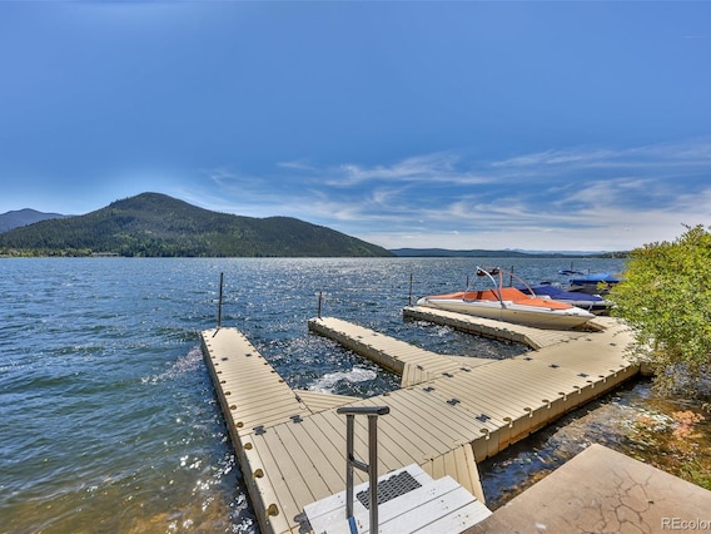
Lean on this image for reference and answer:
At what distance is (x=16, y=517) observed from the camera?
4.43 metres

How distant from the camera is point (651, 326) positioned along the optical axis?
652 centimetres

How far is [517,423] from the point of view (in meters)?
5.86

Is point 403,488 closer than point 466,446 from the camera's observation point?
Yes

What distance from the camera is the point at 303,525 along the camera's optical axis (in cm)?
347

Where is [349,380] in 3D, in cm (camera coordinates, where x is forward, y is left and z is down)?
(927, 19, 331)

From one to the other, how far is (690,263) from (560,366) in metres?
3.60

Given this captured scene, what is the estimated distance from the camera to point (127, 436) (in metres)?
6.38

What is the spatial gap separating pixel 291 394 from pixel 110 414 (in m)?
4.37

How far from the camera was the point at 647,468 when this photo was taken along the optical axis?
2784 mm

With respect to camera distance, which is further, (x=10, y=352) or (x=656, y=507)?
(x=10, y=352)

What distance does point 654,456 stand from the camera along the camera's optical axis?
5.37 metres

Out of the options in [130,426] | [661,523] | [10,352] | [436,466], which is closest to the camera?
[661,523]

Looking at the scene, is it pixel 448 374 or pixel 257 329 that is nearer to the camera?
pixel 448 374

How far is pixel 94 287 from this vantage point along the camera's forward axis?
1262 inches

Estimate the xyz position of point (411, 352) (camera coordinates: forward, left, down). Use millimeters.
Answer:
(10216, -1737, 2745)

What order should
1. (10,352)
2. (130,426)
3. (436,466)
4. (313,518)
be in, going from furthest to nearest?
(10,352) > (130,426) > (436,466) > (313,518)

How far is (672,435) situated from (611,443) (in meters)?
1.15

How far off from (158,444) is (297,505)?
4.05 metres

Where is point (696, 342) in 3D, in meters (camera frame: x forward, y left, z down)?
(5.23, -5.30, 1.19)

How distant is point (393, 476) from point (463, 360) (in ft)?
22.2

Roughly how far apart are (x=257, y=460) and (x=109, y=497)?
248cm

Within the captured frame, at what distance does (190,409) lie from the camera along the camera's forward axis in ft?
24.4
